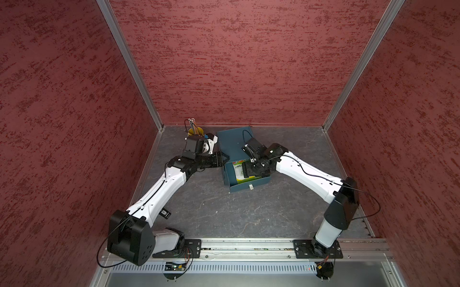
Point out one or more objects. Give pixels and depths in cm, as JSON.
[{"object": "yellow pencil cup", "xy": [198, 130], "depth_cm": 107.9}]
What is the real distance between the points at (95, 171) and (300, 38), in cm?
106.8
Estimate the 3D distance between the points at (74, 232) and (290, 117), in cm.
123.0
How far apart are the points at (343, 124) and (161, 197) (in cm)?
110.1
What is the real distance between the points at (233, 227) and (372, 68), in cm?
103.4
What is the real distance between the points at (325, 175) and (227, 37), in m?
0.729
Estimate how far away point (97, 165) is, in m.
0.700
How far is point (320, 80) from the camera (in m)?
0.996
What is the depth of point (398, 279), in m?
0.705
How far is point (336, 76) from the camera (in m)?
0.982
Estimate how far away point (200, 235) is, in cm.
79.1
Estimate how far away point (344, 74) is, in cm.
97.0
